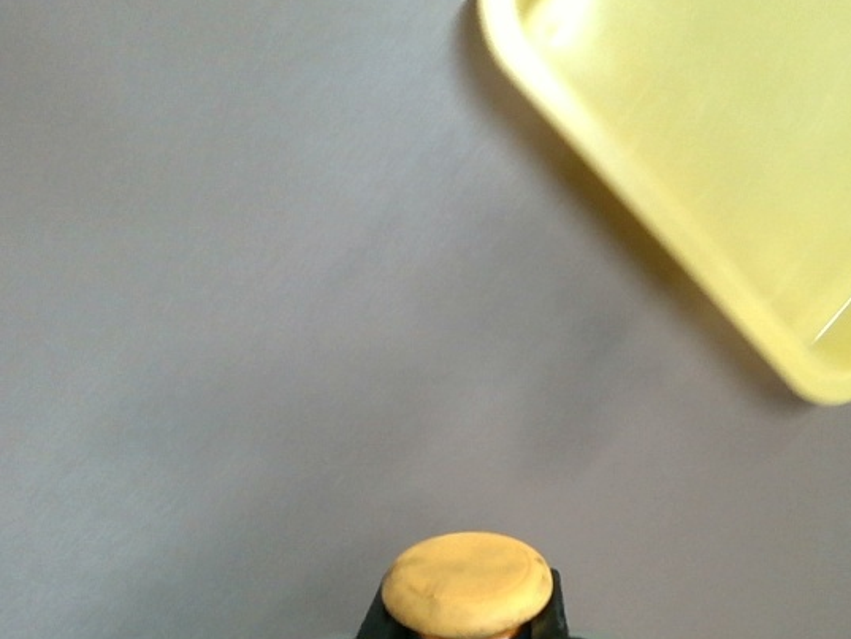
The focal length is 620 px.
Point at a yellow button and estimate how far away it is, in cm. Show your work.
Pixel: (463, 585)
Edges: (382, 585), (550, 585)
Size in the image = 550 - 382 = 168 px
Real size ≈ 3.8 cm
Distance = focal length * real size / size in the image = 620 * 3.8 / 168 = 14.0 cm
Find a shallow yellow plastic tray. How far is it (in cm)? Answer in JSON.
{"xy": [812, 146], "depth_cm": 30.3}
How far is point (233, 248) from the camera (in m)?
0.248
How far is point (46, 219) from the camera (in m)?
0.231
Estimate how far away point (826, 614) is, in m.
0.354
